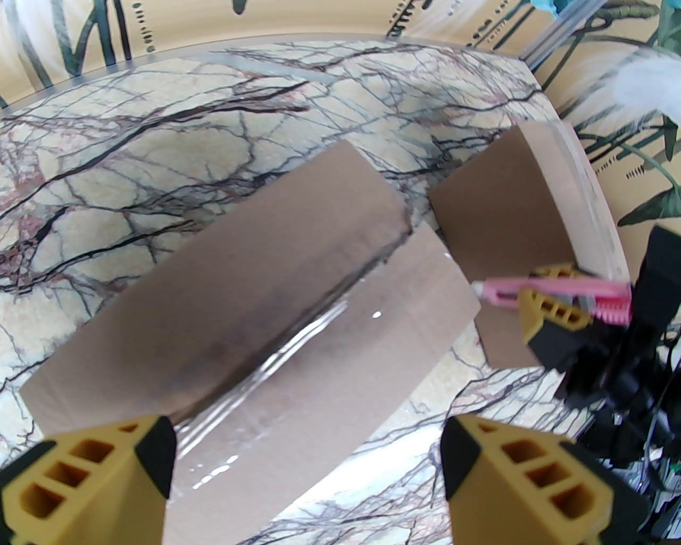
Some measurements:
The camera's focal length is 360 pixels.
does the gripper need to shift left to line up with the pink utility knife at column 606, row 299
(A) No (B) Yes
A
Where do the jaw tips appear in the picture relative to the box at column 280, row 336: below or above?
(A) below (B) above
A
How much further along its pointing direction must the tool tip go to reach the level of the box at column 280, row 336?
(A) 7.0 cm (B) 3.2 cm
A
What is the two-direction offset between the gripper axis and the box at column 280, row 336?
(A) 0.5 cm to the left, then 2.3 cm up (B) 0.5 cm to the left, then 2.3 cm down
B
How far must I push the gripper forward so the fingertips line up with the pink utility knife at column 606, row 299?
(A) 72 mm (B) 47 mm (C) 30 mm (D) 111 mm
A
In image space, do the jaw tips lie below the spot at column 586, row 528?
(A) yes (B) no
B
